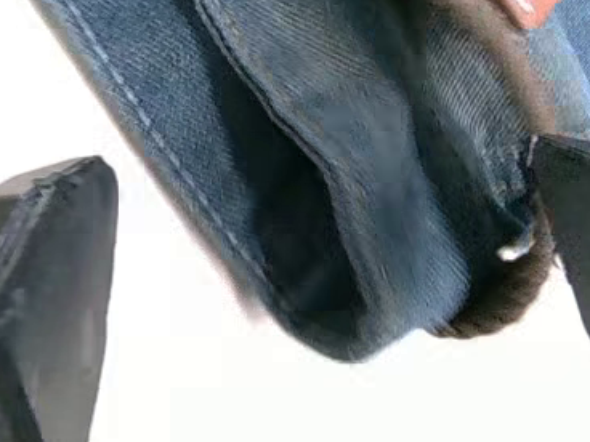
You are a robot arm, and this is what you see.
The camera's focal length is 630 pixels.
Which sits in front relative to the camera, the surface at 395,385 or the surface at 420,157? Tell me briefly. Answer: The surface at 420,157, I think.
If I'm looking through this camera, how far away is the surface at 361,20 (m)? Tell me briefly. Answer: 0.112 m.
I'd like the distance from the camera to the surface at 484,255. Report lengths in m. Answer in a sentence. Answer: It's roughly 0.119 m from the lens.
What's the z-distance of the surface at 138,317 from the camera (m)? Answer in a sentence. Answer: The depth is 0.106 m.
